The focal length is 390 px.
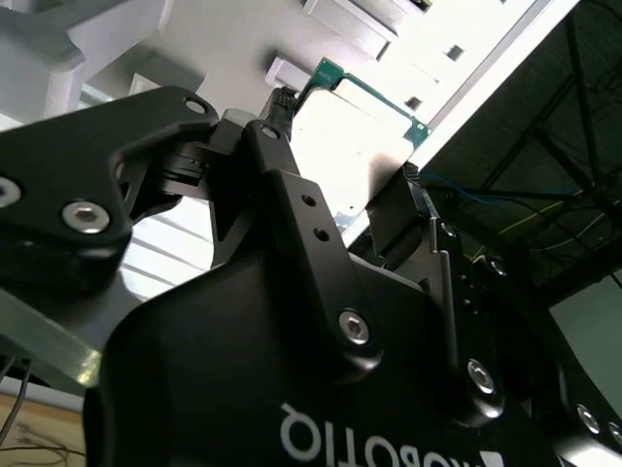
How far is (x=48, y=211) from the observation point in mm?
60

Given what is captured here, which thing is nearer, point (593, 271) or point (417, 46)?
point (417, 46)

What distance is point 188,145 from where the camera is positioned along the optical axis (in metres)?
0.10

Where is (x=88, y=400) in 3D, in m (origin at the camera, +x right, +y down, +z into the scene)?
(-0.032, 0.025, 0.056)

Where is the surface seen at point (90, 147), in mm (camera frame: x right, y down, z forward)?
(-43, -17, 76)

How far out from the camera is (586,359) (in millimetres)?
1074

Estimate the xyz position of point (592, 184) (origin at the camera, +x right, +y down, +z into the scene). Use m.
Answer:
(0.661, -0.112, 0.888)

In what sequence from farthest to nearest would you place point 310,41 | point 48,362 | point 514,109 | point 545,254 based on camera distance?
point 545,254 > point 514,109 > point 310,41 > point 48,362

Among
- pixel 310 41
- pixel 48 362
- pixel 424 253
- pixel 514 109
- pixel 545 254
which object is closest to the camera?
pixel 48 362

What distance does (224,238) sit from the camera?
0.355ft

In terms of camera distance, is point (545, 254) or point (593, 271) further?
point (545, 254)

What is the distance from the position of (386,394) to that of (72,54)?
13.5 cm

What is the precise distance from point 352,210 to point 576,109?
1.23 meters

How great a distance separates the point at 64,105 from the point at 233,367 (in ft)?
0.38

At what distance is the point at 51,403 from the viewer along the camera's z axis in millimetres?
891

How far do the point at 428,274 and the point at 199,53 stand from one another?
0.21 metres

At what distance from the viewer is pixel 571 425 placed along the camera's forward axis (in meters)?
0.09

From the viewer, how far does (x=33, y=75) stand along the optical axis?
0.12 meters

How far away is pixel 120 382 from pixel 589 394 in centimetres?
10.8

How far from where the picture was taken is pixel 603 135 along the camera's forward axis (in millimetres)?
1143

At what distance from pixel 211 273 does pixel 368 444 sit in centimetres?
4.1

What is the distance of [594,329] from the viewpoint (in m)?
1.08

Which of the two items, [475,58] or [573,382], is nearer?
[573,382]
